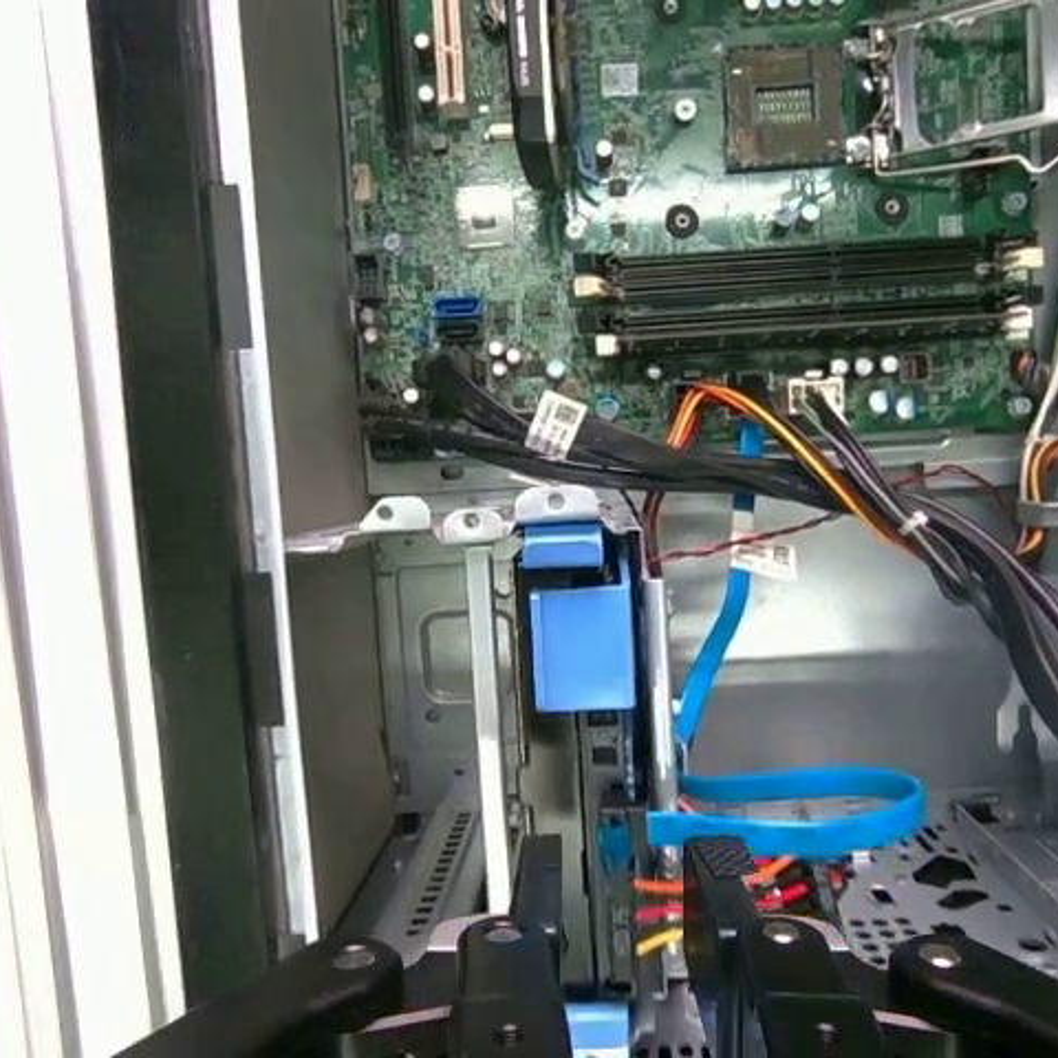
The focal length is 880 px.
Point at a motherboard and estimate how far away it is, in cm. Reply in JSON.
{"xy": [613, 199], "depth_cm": 31.6}
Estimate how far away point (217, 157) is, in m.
0.170
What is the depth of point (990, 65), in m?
0.306
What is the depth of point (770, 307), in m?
0.308
